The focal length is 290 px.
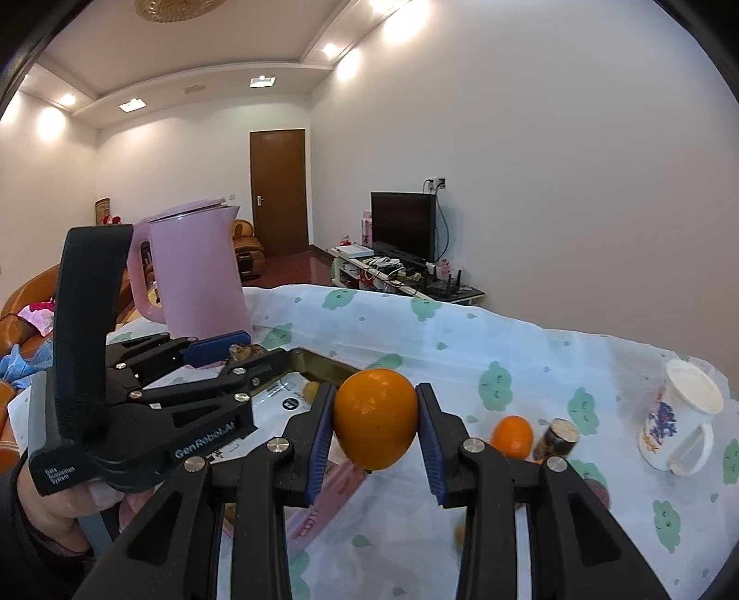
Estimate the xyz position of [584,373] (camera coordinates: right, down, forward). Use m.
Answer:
(0.263, 0.070, 0.279)

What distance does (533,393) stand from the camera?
0.297 meters

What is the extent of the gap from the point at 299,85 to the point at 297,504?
473.6cm

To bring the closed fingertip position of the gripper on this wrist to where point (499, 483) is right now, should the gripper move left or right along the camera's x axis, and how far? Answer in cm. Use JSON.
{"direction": "right", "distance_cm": 3.1}

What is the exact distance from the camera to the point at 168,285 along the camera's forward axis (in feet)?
1.007

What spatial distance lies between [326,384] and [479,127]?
1.715 m

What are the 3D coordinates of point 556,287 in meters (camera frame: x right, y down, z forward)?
(0.866, -0.144, 1.138)

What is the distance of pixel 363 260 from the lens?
2.173 m

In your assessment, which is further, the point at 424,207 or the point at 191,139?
the point at 191,139

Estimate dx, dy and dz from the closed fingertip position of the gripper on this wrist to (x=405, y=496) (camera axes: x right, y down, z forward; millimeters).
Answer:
(25, 110, 69)

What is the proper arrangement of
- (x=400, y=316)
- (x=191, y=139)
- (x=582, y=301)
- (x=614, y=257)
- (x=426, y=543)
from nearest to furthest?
1. (x=426, y=543)
2. (x=400, y=316)
3. (x=614, y=257)
4. (x=582, y=301)
5. (x=191, y=139)

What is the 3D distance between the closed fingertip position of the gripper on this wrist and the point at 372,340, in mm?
261

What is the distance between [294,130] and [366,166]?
2196 millimetres

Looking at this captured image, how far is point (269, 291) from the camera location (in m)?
0.480

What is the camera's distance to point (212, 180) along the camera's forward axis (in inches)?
131.83

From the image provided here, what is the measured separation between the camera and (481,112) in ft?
3.965

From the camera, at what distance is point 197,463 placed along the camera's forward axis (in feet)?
0.206

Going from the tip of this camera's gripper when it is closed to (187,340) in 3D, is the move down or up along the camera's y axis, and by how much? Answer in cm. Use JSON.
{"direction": "up", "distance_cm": 2.1}

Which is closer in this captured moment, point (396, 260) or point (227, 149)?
point (396, 260)

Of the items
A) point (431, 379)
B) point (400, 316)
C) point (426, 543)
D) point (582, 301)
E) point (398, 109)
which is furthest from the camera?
point (398, 109)

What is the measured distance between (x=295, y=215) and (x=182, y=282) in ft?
13.931

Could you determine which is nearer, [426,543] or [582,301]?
[426,543]

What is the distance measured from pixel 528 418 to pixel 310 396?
0.243 metres

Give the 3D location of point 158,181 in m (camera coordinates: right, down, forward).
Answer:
(-3.186, -2.024, 2.925)

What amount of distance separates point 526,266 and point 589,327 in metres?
0.446

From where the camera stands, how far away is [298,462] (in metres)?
0.073

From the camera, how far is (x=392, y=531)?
6.62 inches
